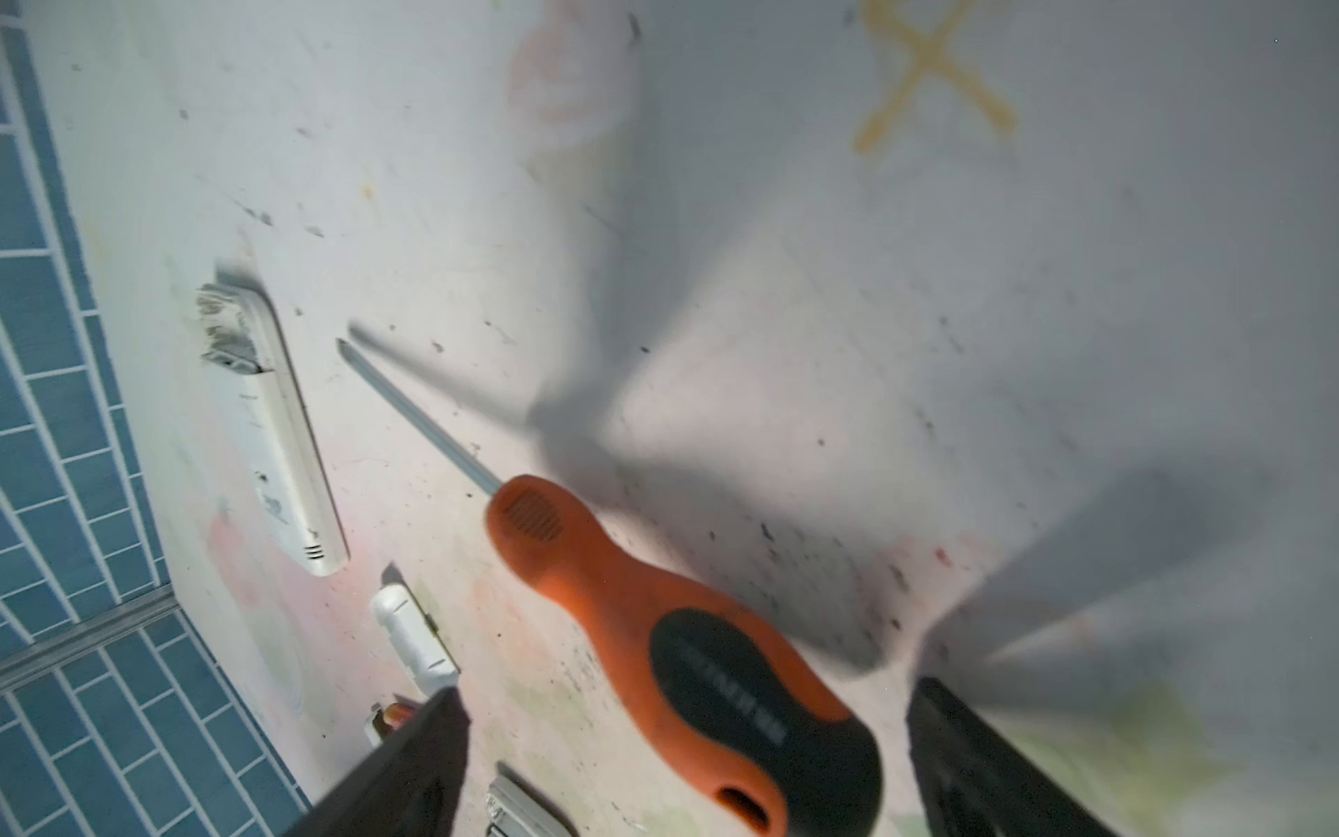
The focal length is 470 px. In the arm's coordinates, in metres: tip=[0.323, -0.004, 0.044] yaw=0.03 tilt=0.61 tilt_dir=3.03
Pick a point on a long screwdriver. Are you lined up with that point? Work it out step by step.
Long screwdriver: pixel (651, 631)
Where the gripper would land if lowered straight down: (676, 709)
Gap right in the image ≈ -0.007 m
Gap up in the image ≈ 0.013 m
Image right, in the arm's axes = (cos(yaw), sin(yaw)) = (cos(0.03), sin(0.03)) = (1.000, 0.030)
Image up, in the arm's axes = (-sin(yaw), cos(yaw)) = (-0.030, 1.000)
Move = gap right · image right + gap up · image up = -0.007 · (1.000, 0.030) + 0.013 · (-0.030, 1.000) = (-0.007, 0.013) m
Goal = tip + move = (0.323, -0.004) + (-0.007, 0.013) = (0.316, 0.009) m
Length of the move = √((-0.007)² + 0.013²) = 0.015 m
Lined up (within 0.02 m)? 0.015 < 0.02, so yes
